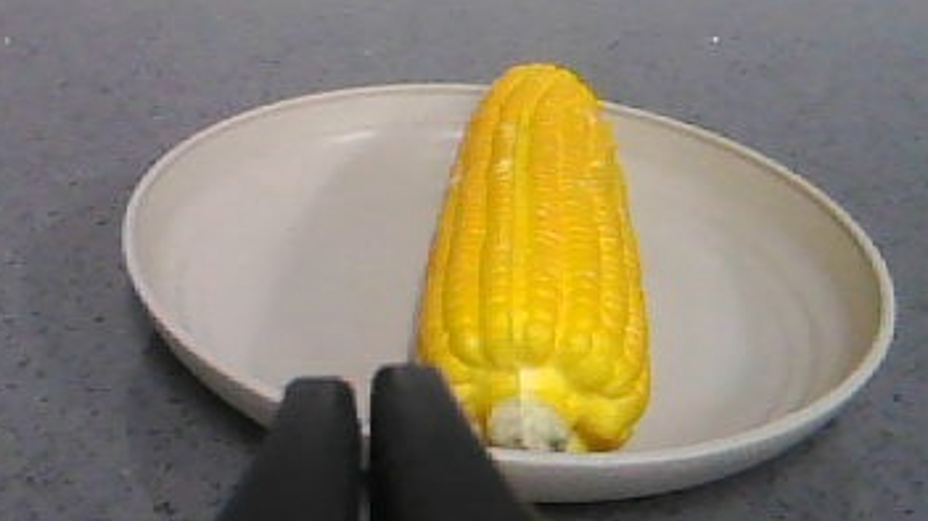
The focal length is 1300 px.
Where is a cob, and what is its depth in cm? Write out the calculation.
Position in the image: (540, 260)
Opposite edges: (429, 257), (641, 257)
Apparent size = 641 − 429 = 212 px
Physical size ≈ 4.8 cm
Depth = focal length × physical size ÷ apparent size = 1300 × 4.8 ÷ 212 = 29.4 cm
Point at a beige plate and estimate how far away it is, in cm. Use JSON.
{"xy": [252, 236], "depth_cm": 36.2}
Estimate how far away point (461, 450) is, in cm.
9.7
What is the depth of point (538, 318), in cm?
26.5
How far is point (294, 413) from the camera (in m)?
0.104
